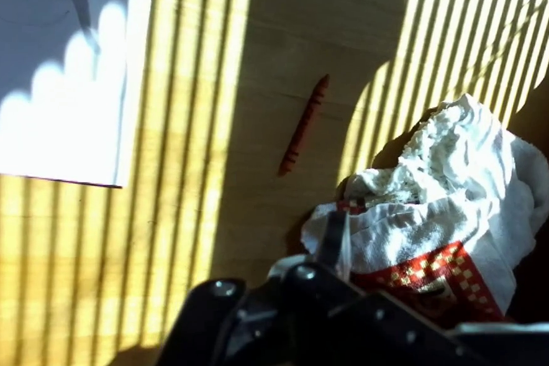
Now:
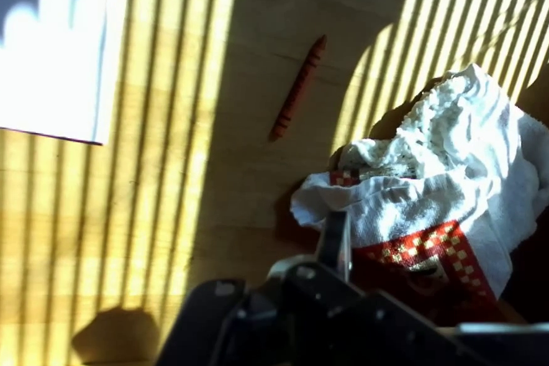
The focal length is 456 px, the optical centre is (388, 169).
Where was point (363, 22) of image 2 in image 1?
[362, 60]
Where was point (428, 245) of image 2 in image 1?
[434, 266]
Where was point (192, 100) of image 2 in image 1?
[206, 142]
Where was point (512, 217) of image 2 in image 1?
[512, 235]
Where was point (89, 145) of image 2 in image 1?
[109, 189]
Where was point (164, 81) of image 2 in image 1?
[179, 125]
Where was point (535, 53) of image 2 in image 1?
[521, 81]
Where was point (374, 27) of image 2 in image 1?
[372, 65]
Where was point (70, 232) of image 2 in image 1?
[92, 273]
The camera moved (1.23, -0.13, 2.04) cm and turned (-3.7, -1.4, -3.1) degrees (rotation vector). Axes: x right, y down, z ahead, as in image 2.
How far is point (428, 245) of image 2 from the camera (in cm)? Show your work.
Same point in image 1: (434, 266)
Lens distortion: small
Corrected for the turn = (434, 266) rotated by (3.7, 1.4, 3.1) degrees = (440, 238)
Shift in x = 440 − 428 = 12 px
Pixels from centre = 440 − 388 = 52 px
Depth = (focal length × move right − pixels from centre × move ahead) ÷ shift = (456 × 1.23 − 52 × 2.04) ÷ 12 = (560.88 − 106.08) ÷ 12 = 454.8 ÷ 12 = 37.9 cm
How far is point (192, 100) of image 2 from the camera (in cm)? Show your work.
Same point in image 1: (206, 142)
Lens distortion: small
Corrected for the turn = (206, 142) rotated by (3.7, 1.4, 3.1) degrees = (220, 103)
Shift in x = 220 − 192 = 28 px
Pixels from centre = 220 − 388 = -168 px
Depth = (focal length × move right − pixels from centre × move ahead) ÷ shift = (456 × 1.23 − (-168) × 2.04) ÷ 28 = (560.88 − (-342.72)) ÷ 28 = 903.6 ÷ 28 = 32.3 cm
